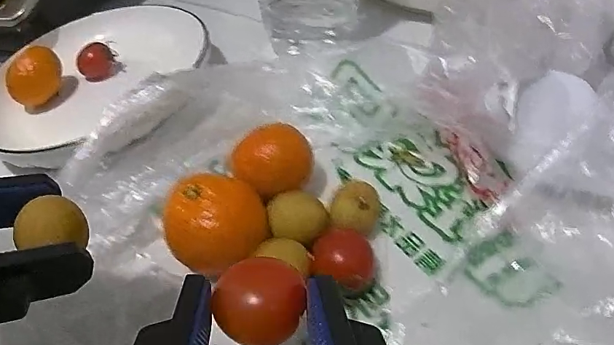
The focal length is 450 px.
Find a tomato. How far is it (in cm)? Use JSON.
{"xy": [257, 298], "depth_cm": 11.5}
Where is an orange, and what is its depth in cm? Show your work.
Pixel: (213, 216)
Edges: (167, 246), (256, 194)
Size in pixels = √((256 − 167)² + (246 − 194)²) = 103 px
Real size ≈ 4.3 cm
Distance from the camera = focal length × real size / size in pixels = 450 × 4.3 / 103 = 18.8 cm
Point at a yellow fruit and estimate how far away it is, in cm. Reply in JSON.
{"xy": [51, 220], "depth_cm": 12.5}
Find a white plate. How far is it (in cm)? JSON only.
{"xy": [152, 39], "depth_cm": 33.1}
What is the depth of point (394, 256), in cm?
19.1
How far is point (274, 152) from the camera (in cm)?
20.0
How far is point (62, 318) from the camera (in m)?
0.182
